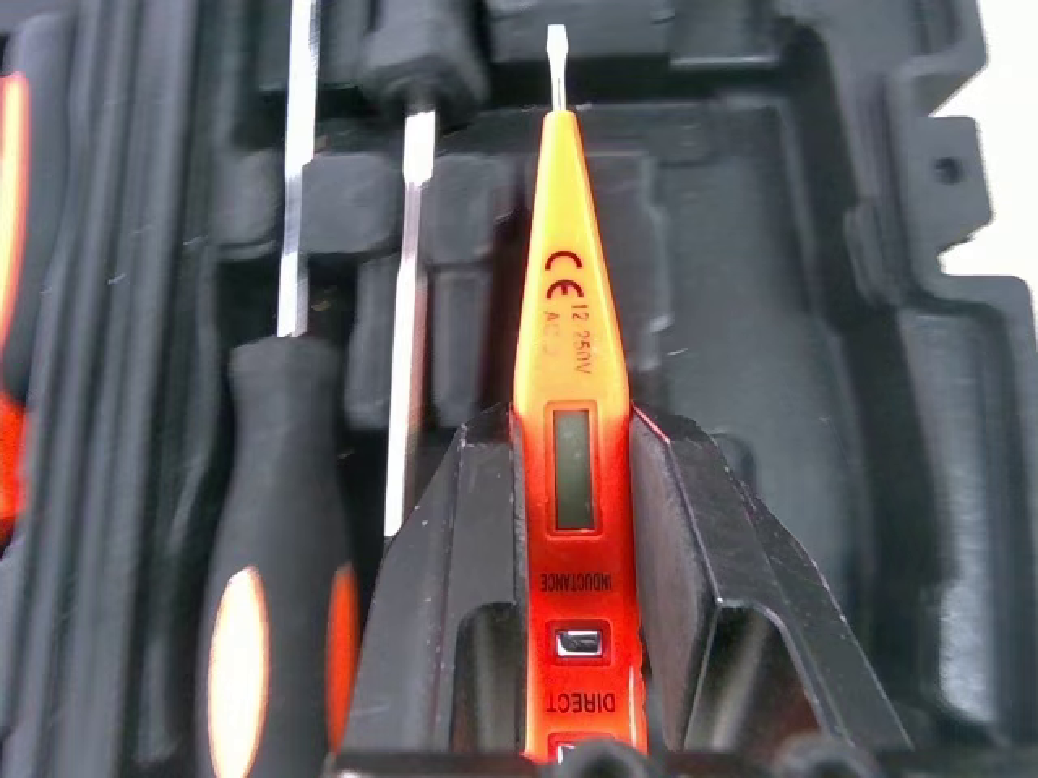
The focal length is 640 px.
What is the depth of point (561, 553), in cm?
8.6
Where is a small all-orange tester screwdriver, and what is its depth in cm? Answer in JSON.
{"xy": [571, 401], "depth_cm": 8.9}
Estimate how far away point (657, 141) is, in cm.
12.7
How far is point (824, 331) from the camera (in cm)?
11.8
